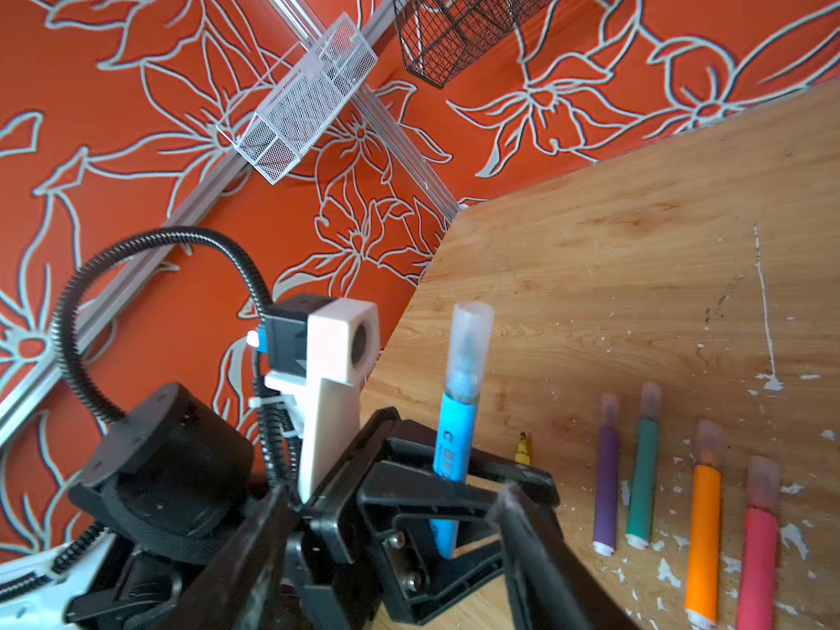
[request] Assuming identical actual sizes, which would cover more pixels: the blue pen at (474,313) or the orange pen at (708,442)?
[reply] the blue pen
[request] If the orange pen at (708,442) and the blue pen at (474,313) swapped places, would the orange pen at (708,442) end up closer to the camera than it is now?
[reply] yes
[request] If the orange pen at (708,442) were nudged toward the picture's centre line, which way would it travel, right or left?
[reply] left
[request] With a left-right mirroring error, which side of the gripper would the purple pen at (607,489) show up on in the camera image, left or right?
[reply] left
